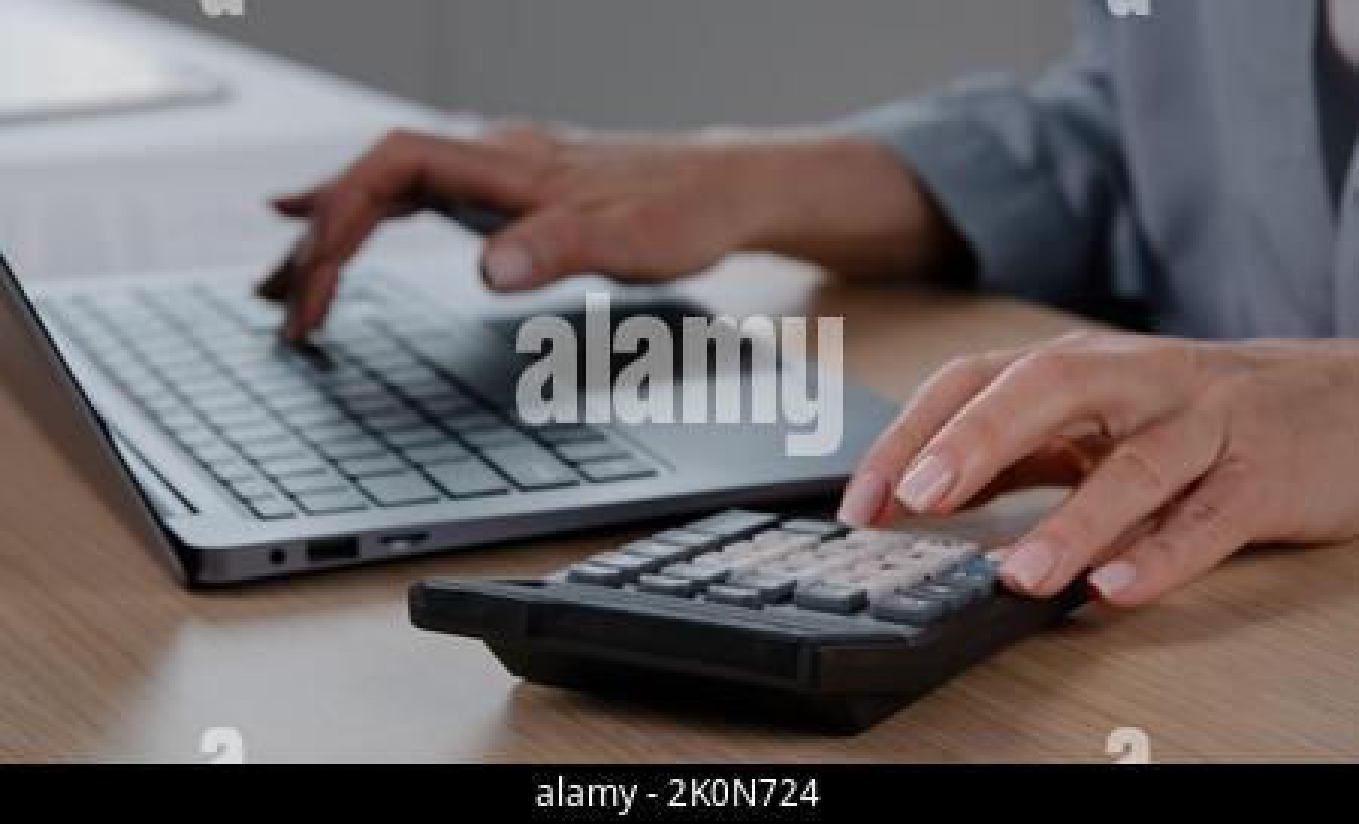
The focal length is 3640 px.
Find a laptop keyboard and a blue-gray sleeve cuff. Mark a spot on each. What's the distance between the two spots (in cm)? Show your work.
Laptop keyboard: pixel (324, 408), depth ≈ 123.7 cm
Blue-gray sleeve cuff: pixel (989, 185), depth ≈ 153.9 cm
Offset in the image plane ≈ 26.9 cm
Depth offset = 153.9 - 123.7 = 30.2 cm
Total distance = √(offset in the image plane² + depth offset²) = √(26.9² + 30.2²) = 40.4 cm
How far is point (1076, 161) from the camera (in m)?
1.575
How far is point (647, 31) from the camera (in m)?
1.538
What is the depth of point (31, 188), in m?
1.634
